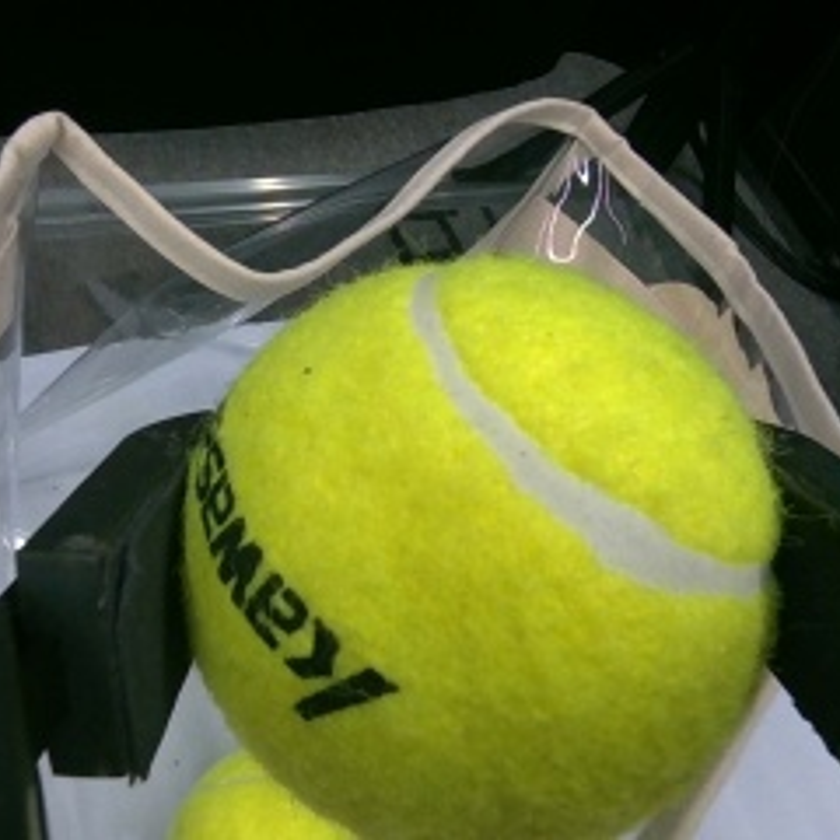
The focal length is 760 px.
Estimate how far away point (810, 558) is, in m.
0.077
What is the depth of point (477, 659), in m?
0.064
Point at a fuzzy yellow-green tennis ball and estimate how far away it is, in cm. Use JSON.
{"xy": [484, 509], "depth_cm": 6.4}
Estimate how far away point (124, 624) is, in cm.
6.9
